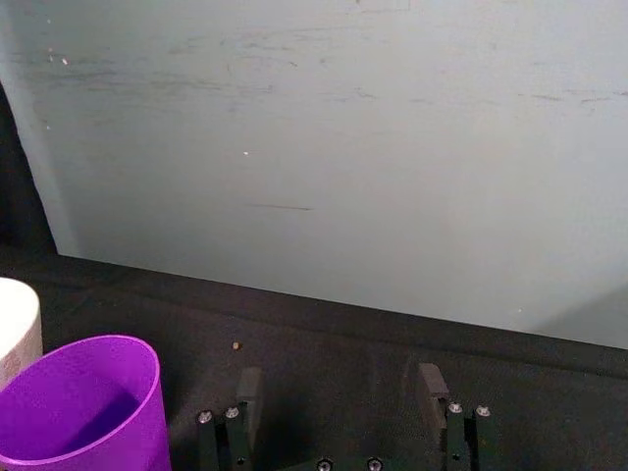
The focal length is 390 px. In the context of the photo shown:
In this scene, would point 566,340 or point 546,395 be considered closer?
point 546,395

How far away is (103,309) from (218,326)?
4.40 inches

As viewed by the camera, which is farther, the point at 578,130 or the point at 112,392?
the point at 578,130

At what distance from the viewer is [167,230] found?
762mm

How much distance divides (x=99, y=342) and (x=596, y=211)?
607 mm

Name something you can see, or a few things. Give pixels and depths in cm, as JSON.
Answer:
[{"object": "cup", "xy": [79, 413], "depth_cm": 18.8}]

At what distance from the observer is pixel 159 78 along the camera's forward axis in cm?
61.9

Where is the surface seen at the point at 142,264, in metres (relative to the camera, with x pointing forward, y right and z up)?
(0.827, -0.366, -0.061)

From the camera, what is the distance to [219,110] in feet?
2.019

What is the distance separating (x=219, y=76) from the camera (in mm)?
590

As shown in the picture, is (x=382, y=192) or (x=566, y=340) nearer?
(x=566, y=340)

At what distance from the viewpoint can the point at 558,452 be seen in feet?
0.709

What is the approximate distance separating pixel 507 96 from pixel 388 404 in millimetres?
430

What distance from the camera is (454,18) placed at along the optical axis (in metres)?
0.472

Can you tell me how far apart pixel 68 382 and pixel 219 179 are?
1.713 feet

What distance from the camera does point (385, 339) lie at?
0.302 m

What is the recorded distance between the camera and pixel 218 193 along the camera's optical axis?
0.688 m

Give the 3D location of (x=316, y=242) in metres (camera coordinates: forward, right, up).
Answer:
(0.679, 0.006, -0.012)
